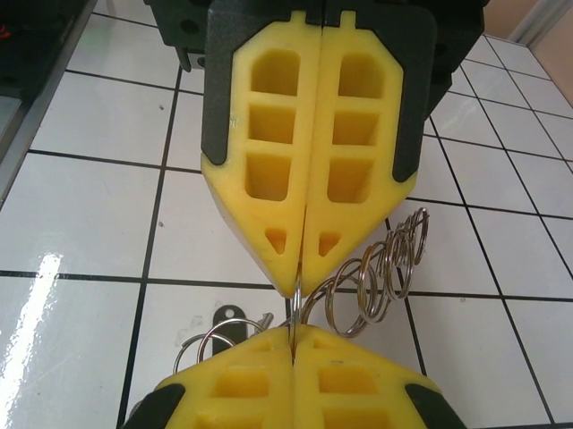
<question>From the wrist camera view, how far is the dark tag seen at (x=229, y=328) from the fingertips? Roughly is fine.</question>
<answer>15 cm</answer>
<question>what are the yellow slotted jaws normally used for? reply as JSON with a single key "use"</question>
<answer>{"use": "gripping and holding objects"}</answer>
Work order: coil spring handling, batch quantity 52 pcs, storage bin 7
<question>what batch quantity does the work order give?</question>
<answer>52 pcs</answer>
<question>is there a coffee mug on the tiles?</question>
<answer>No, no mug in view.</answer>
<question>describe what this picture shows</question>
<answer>Two pairs of yellow and black gripper jaws meet tip to tip over a white tiled surface, with coiled metal wire at the point where they meet and a small dark piece with holes lying nearby.</answer>
